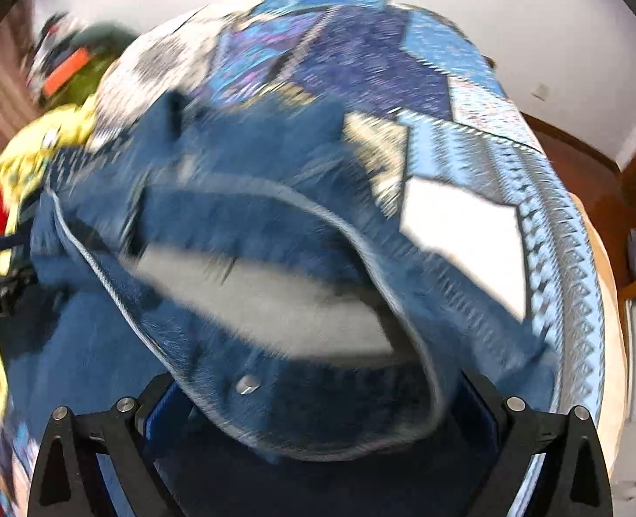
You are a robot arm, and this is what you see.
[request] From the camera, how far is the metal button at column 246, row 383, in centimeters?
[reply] 10 cm.
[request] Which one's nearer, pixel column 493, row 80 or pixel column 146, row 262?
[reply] Pixel column 146, row 262.
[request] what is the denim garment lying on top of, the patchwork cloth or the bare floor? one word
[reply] Cloth
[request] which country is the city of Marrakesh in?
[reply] Morocco
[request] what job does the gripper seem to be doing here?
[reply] It seems to be handling a piece of denim clothing, maybe to fold or sort it.
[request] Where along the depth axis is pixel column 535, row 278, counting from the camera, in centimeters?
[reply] 13 cm.
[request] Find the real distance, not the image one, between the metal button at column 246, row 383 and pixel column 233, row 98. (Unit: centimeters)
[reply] 28 cm.
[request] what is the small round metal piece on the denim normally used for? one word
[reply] Fastening
